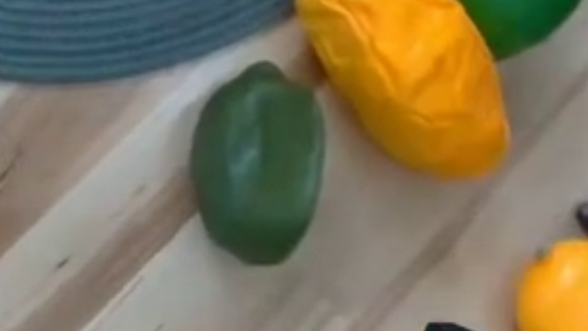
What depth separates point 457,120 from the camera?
0.980 feet

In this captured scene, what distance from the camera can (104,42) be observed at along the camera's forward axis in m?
0.28

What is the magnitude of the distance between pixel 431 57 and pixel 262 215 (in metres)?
0.09

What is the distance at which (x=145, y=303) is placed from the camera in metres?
0.28

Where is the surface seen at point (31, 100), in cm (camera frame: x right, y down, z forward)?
(-10.4, -2.7, 26.9)

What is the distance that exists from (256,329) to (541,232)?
15.4 centimetres

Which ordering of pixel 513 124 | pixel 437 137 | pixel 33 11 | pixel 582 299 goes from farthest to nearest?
1. pixel 513 124
2. pixel 582 299
3. pixel 437 137
4. pixel 33 11

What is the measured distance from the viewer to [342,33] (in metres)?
0.29

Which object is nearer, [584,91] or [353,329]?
[353,329]

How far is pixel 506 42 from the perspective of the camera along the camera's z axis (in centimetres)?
32.8

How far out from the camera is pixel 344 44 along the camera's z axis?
29.3 cm

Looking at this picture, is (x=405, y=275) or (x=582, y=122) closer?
(x=405, y=275)

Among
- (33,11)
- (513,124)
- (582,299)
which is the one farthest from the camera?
(513,124)

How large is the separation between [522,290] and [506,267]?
0.065ft

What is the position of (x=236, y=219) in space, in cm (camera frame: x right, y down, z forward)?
(-2.2, 2.0, 26.2)

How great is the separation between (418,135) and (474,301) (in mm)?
100

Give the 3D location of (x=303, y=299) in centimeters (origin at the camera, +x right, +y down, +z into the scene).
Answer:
(0.4, 6.0, 31.5)

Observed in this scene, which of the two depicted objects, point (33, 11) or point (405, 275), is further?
point (405, 275)

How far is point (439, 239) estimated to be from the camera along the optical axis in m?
0.35

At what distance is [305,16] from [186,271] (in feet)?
0.38

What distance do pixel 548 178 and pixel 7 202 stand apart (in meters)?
0.26

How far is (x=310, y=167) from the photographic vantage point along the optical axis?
0.27m

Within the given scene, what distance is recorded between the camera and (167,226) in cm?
29.0
